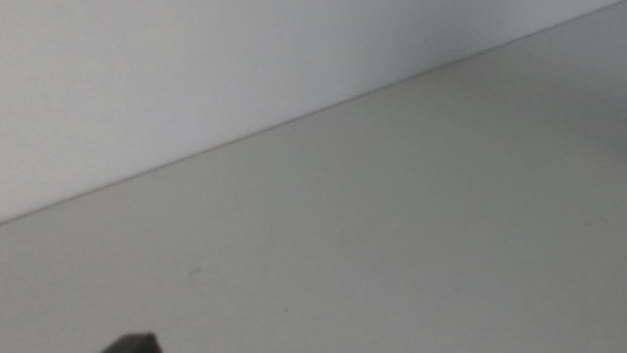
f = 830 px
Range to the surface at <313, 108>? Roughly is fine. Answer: I'd estimate 67cm.
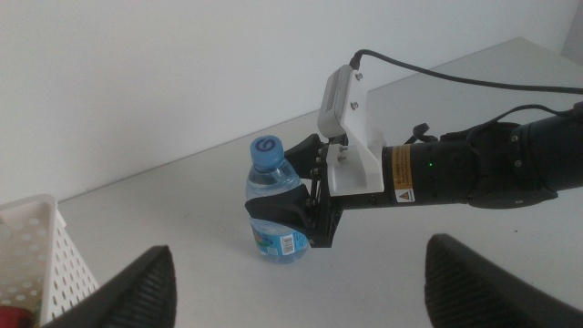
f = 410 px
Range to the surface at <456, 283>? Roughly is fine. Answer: I'd estimate 10cm.
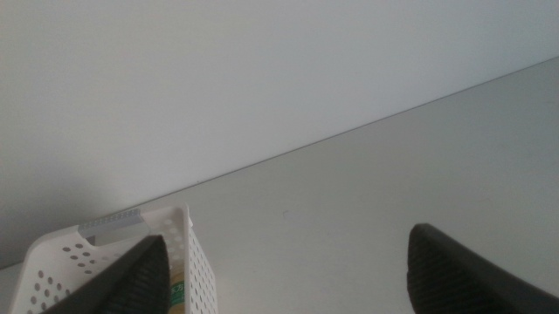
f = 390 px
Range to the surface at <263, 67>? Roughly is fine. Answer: I'd estimate 54cm.
